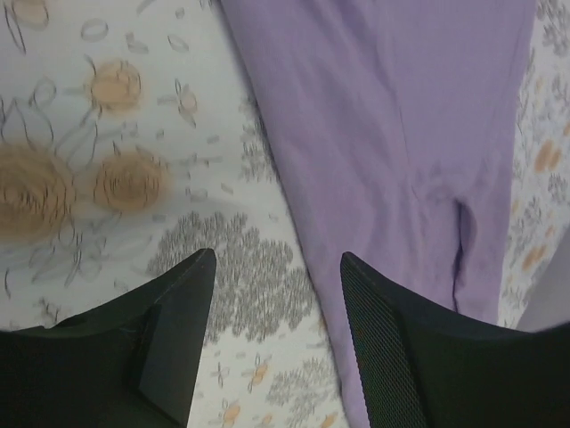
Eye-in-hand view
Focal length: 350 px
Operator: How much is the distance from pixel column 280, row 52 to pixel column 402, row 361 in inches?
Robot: 5.6 in.
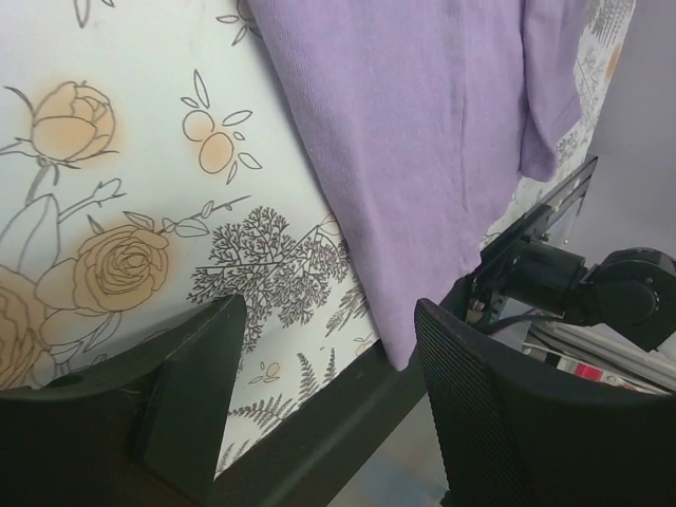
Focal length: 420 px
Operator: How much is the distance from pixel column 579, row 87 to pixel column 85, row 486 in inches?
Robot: 19.0 in.
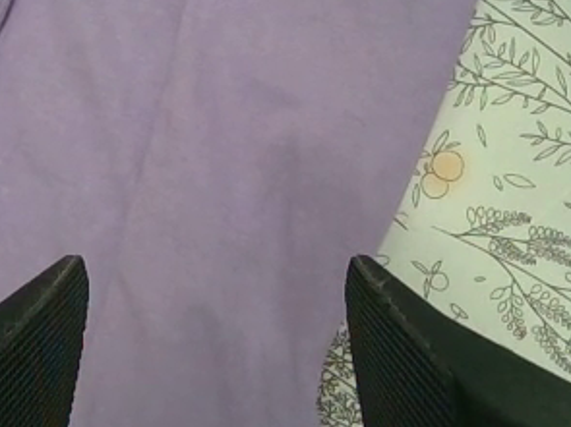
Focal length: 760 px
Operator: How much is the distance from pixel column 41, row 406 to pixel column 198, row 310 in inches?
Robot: 5.7 in.
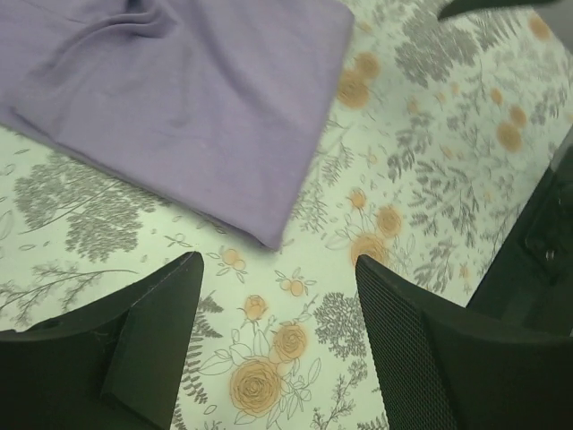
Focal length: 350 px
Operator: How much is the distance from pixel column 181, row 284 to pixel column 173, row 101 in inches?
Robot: 8.5 in.
